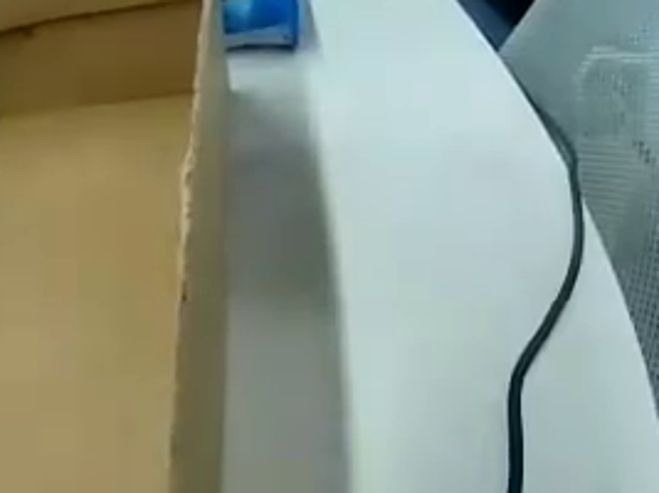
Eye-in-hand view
How far away does the point at 430,117 sit from the point where this was shot?
Answer: 9.5 in
please estimate depth for the point at 267,3
Answer: 9.6 in
depth of the point at 480,131
Answer: 9.4 in
How far from the point at 430,117 is the point at 20,232?
Answer: 7.3 in
